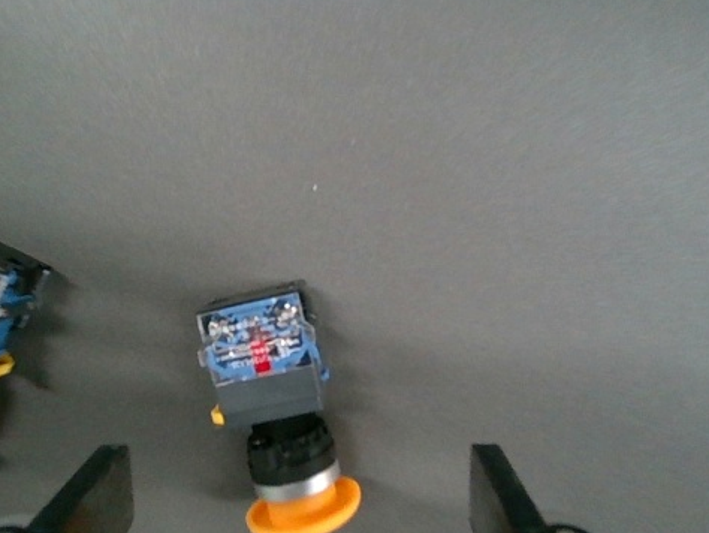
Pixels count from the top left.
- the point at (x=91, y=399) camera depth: 206 millimetres
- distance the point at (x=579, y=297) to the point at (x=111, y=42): 184 millimetres
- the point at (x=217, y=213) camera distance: 200 millimetres
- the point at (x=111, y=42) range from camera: 191 millimetres
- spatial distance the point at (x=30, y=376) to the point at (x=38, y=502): 48 millimetres
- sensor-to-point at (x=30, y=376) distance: 204 millimetres
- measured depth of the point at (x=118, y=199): 198 millimetres
